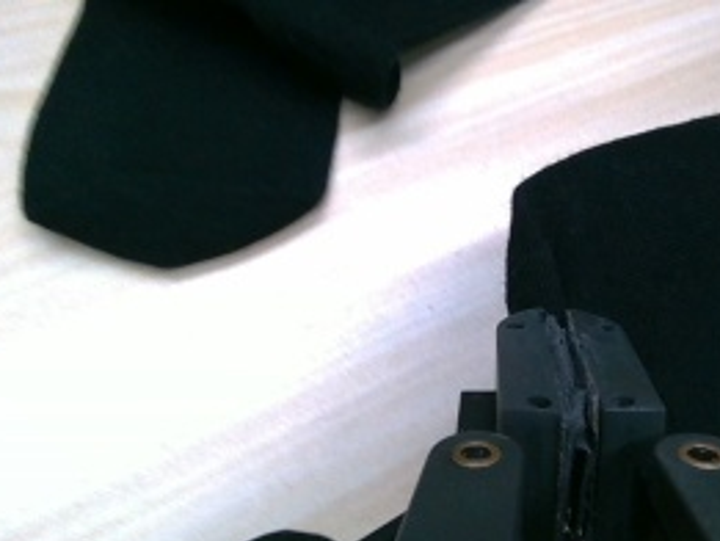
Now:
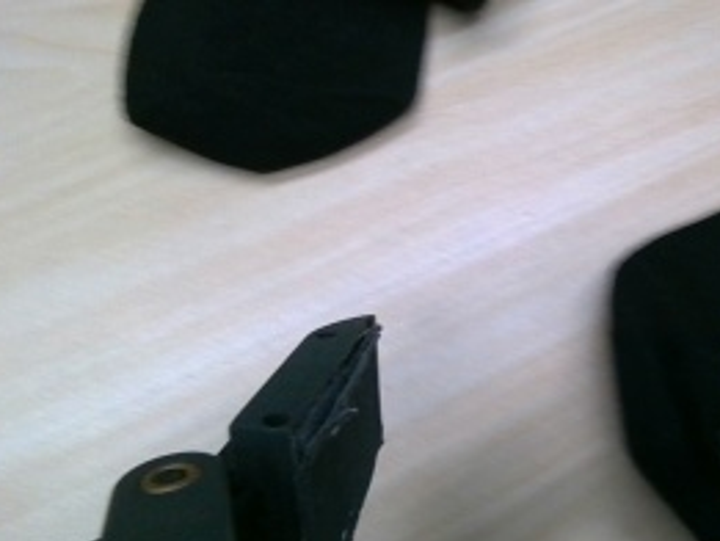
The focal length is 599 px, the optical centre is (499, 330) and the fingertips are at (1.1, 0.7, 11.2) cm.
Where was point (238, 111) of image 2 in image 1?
[143, 208]
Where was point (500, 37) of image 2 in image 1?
[410, 133]
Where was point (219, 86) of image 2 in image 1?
[124, 183]
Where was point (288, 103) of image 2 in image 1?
[195, 200]
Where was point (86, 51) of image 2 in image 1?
out of view
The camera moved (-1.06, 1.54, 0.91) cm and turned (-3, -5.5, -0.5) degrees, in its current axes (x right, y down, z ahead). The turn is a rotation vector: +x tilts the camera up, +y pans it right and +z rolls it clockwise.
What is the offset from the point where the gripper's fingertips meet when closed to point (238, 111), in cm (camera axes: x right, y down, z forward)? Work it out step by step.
In image 1: (143, 208)
Lens distortion: small
With the camera's turn undone = (143, 208) rotated by (3, 5.5, 0.5) degrees = (214, 179)
Disparity in y = 179 − 111 = 68 px
Pixels from centre = 179 − 330 = -151 px
Depth = (focal length × move down − pixels from centre × move ahead) ÷ disparity = (599 × 1.54 − (-151) × 0.91) ÷ 68 = (922.46 − (-137.41)) ÷ 68 = 1059.87 ÷ 68 = 15.6 cm
Right of the camera = (x − centre x) × depth ÷ focal length = (238 − 499) × 15.6 ÷ 599 = -6.8 cm
Down from the camera = (y − centre y) × depth ÷ focal length = (111 − 330) × 15.6 ÷ 599 = -5.7 cm
From the fingertips = (right, down, depth) − fingertips = (-6.8, -5.7, 15.6) − (1.1, 0.7, 11.2) = (-7.9, -6.4, 4.4) cm
Would the fingertips close on that exact spot? no
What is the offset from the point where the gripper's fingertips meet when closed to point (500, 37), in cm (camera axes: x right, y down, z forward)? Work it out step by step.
In image 1: (410, 133)
Lens distortion: small
With the camera's turn undone = (410, 133) rotated by (3, 5.5, 0.5) degrees = (469, 99)
Disparity in y = 99 − 37 = 62 px
Pixels from centre = 99 − 330 = -231 px
Depth = (focal length × move down − pixels from centre × move ahead) ÷ disparity = (599 × 1.54 − (-231) × 0.91) ÷ 62 = (922.46 − (-210.21)) ÷ 62 = 1132.67 ÷ 62 = 18.3 cm
Right of the camera = (x − centre x) × depth ÷ focal length = (500 − 499) × 18.3 ÷ 599 = 0.0 cm
Down from the camera = (y − centre y) × depth ÷ focal length = (37 − 330) × 18.3 ÷ 599 = -9.0 cm
From the fingertips = (right, down, depth) − fingertips = (0.0, -9.0, 18.3) − (1.1, 0.7, 11.2) = (-1.1, -9.7, 7.1) cm
Would the fingertips close on that exact spot? no
